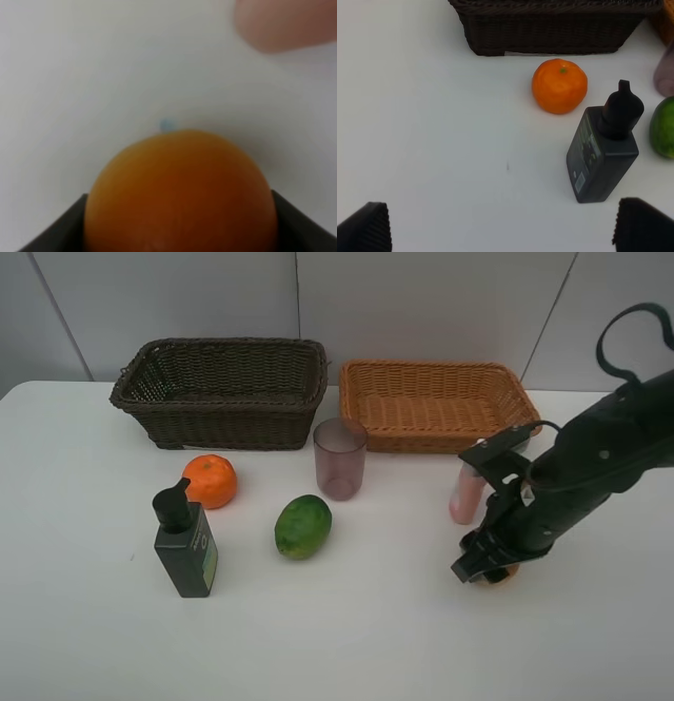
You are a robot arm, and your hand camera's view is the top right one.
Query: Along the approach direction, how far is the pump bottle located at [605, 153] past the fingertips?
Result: ~5.4 inches
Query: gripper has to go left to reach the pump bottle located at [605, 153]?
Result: No
